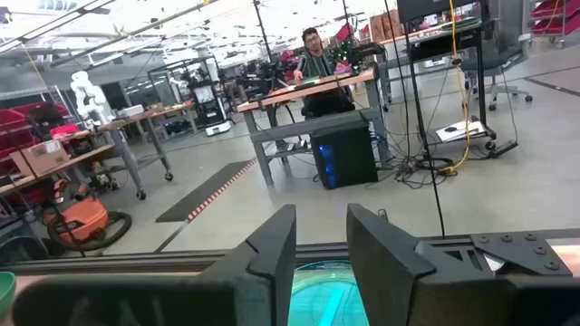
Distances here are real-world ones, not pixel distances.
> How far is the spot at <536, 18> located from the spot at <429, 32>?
About 302.6 centimetres
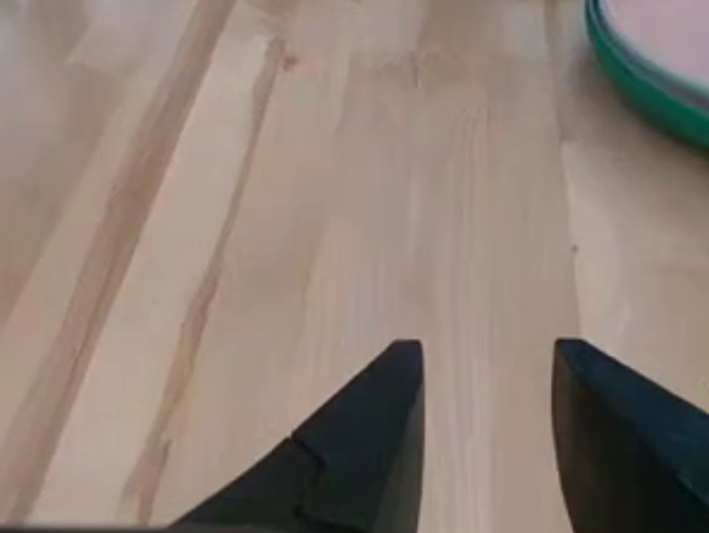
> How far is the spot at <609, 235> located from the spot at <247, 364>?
About 21.4 centimetres
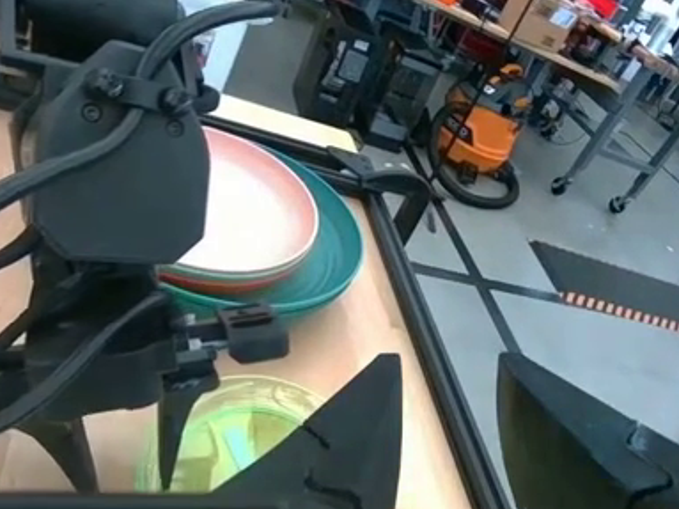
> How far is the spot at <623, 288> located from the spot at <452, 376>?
About 282.1 centimetres
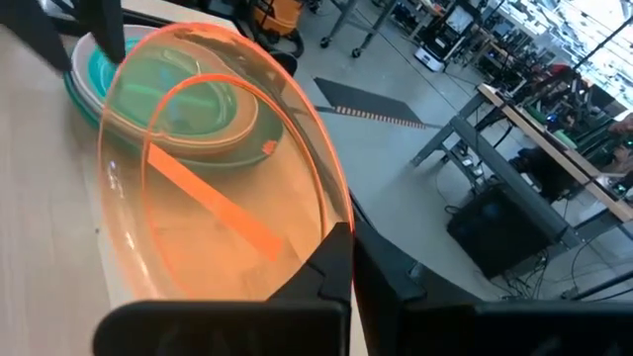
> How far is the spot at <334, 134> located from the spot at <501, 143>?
About 164.0 centimetres
